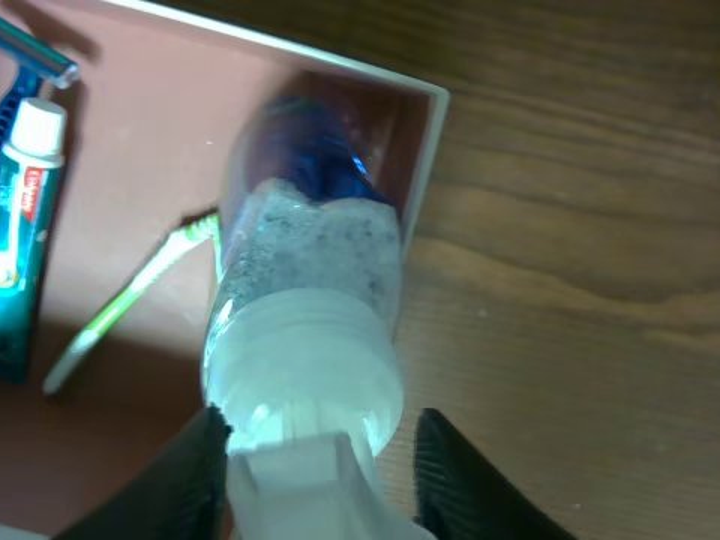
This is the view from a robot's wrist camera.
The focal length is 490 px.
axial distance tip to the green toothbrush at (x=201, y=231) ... 5 inches
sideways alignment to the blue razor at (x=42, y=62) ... left: 4 inches
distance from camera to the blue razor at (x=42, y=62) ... 7 inches
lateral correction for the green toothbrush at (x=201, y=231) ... left: 2 inches
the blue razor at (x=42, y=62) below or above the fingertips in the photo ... above
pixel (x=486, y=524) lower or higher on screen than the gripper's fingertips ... lower
